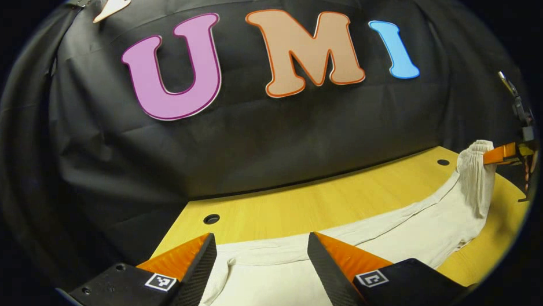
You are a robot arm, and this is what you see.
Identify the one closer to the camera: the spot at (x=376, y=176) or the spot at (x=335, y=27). The spot at (x=335, y=27)
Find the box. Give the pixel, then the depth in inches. I can't spot any box.
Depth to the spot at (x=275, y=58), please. Approx. 16.2 inches
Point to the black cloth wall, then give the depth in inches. (x=268, y=135), 19.6 inches
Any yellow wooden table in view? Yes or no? Yes
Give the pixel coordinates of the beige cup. The camera can't see the beige cup from here.
